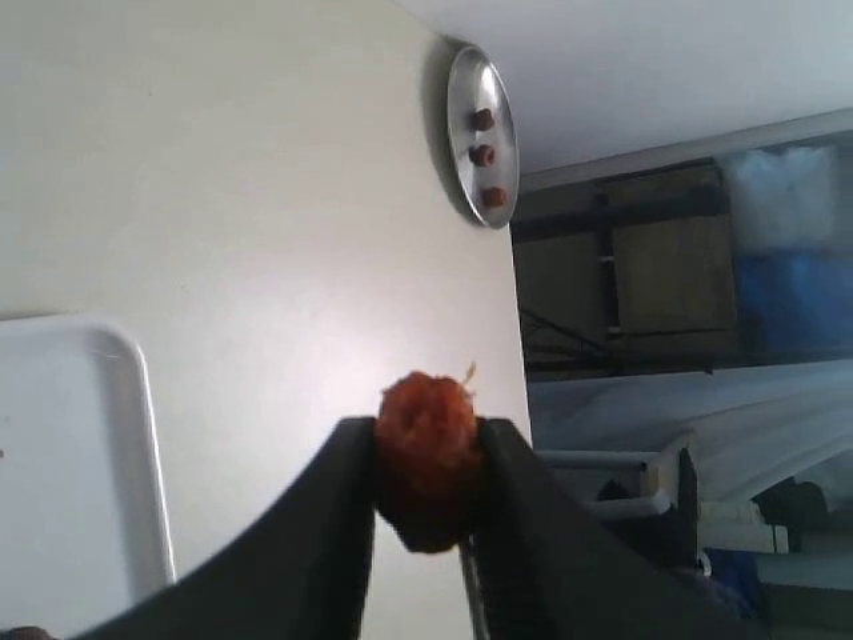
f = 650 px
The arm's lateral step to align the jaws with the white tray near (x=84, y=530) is 0.156 metres to the left.
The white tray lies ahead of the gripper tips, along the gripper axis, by 0.143 metres.
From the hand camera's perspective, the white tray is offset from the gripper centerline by 0.136 metres down.
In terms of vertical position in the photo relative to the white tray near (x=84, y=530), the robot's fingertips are further up.
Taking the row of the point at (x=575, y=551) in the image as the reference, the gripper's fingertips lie above it.
